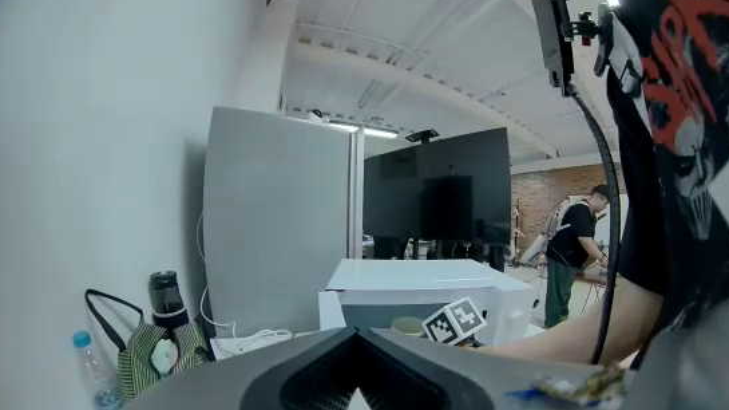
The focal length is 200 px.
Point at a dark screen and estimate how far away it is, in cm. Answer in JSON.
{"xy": [434, 201], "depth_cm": 138.1}
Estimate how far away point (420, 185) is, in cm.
144.2
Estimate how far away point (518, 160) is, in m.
4.228
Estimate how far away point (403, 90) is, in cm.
257.6
